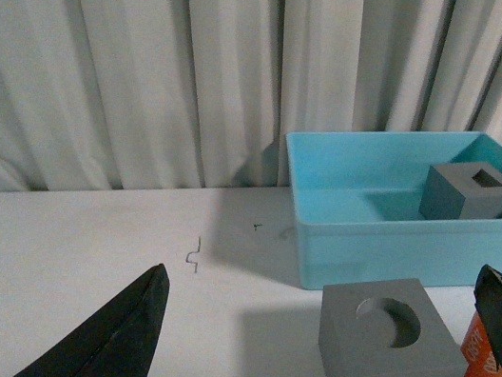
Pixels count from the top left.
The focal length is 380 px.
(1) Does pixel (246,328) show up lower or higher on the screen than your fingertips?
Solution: In the picture, pixel (246,328) appears lower than the fingertips.
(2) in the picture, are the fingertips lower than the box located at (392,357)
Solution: No.
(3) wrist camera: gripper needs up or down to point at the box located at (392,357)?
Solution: Down.
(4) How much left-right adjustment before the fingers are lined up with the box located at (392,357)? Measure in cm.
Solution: My estimate is 7.4 cm to the right.
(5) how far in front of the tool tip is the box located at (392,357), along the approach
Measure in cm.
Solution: About 10.0 cm along the axis.
